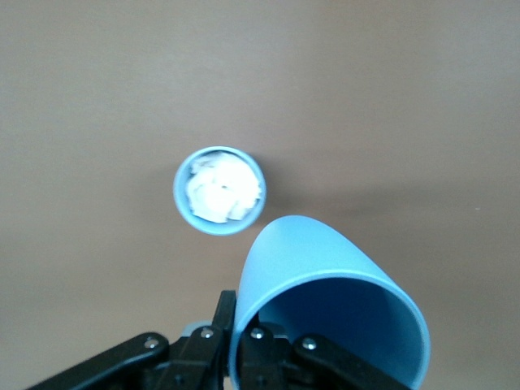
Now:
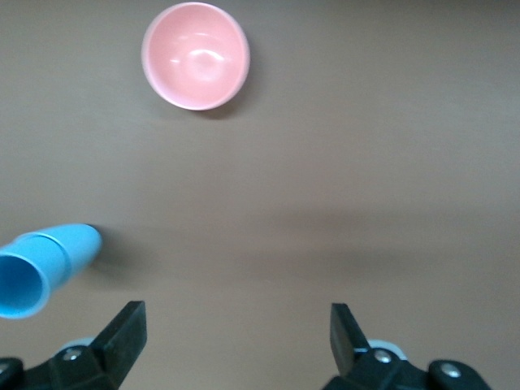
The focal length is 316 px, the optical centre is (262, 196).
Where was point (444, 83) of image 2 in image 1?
out of view
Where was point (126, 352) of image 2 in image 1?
on the gripper
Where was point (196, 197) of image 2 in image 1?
[382, 100]
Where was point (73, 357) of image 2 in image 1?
on the gripper
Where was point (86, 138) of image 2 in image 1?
[228, 30]
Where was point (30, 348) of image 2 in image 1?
[171, 322]
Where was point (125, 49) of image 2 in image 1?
out of view
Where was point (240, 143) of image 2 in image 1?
[444, 13]
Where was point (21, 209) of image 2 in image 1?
[147, 140]
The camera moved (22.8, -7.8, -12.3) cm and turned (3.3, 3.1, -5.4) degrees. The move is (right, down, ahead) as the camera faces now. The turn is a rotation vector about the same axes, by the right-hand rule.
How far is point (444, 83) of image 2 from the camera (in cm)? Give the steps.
In image 1: out of view, so can't triangulate
Depth by eye ≈ 47.1 cm
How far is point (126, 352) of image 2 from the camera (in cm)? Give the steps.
In image 1: it moves with the camera, so can't triangulate
Depth by eye ≈ 12.8 cm
